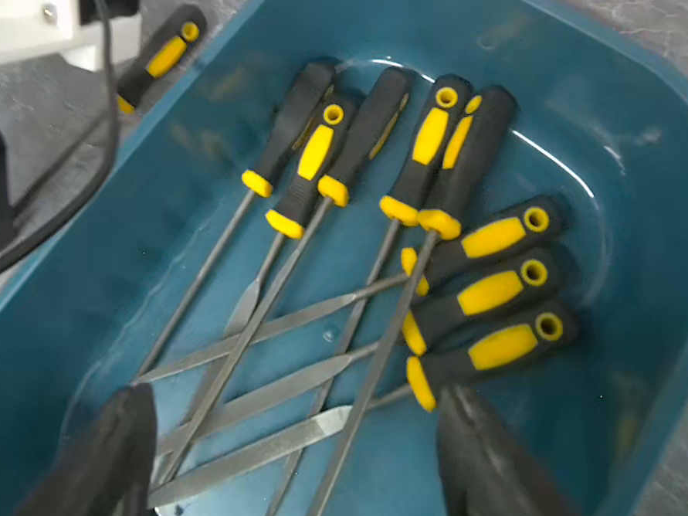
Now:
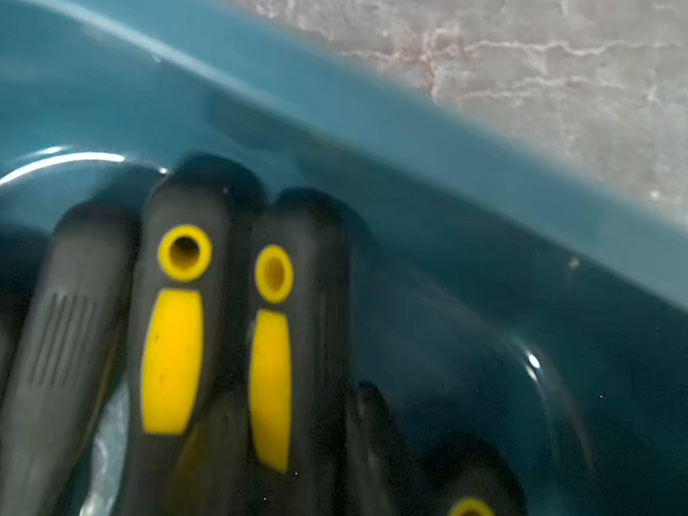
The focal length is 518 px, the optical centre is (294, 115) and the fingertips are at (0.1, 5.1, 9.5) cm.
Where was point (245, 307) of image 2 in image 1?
[460, 116]
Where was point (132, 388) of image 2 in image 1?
[410, 142]
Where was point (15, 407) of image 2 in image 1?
[353, 129]
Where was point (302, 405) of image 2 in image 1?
[467, 148]
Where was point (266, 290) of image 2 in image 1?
[468, 109]
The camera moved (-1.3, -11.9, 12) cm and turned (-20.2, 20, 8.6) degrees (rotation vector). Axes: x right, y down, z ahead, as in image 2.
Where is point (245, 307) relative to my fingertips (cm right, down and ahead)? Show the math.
Match in image 1: (460, 116)
Lens distortion: small
Without the rotation = (460, 116) rotated by (20.2, -20, -8.6) degrees = (261, -83)
Disparity in y = -83 - 307 = -390 px
Pixels from centre = -83 - 115 = -198 px
Depth = (focal length · move down - pixels from centre · move ahead) / disparity = (518 · (-11.9) - (-198) · 12) / (-390) = (-6164.2 - (-2376)) / (-390) = -3788.2 / (-390) = 9.7 cm
Right of the camera ≈ -0.9 cm
Down from the camera ≈ 3.3 cm
From the fingertips = (right, down, depth) - fingertips = (-0.9, 3.3, 9.7) - (0.1, 5.1, 9.5) = (-1.0, -1.8, 0.2) cm
Between the fingers? maybe
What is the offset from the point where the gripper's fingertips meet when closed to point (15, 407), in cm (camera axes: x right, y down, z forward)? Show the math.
Match in image 1: (353, 129)
Lens distortion: small
Without the rotation = (353, 129) rotated by (20.2, -20, -8.6) degrees = (153, -58)
Disparity in y = -58 - 407 = -465 px
Pixels from centre = -58 - 115 = -173 px
Depth = (focal length · move down - pixels from centre · move ahead) / disparity = (518 · (-11.9) - (-173) · 12) / (-465) = (-6164.2 - (-2076)) / (-465) = -4088.2 / (-465) = 8.8 cm
Right of the camera ≈ -4.7 cm
Down from the camera ≈ 4.6 cm
From the fingertips = (right, down, depth) - fingertips = (-4.7, 4.6, 8.8) - (0.1, 5.1, 9.5) = (-4.8, -0.5, -0.7) cm
Between the fingers? maybe
